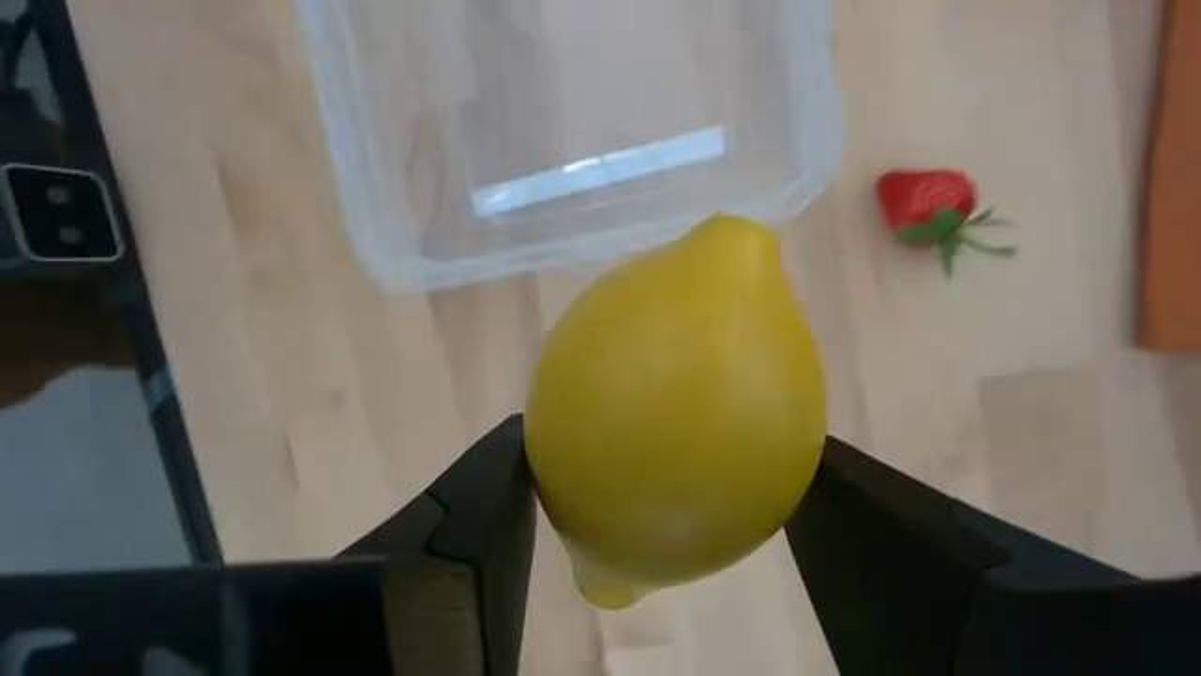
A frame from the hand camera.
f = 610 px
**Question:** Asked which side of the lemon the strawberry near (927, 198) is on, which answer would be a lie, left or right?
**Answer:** left

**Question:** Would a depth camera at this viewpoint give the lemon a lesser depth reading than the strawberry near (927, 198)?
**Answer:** yes

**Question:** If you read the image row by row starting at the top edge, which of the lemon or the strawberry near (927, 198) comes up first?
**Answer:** the strawberry

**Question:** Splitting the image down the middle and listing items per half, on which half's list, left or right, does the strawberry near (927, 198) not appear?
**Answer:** left

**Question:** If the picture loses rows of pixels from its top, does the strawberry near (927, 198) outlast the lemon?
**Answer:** no

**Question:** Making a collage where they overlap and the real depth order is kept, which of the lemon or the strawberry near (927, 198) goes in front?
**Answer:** the lemon

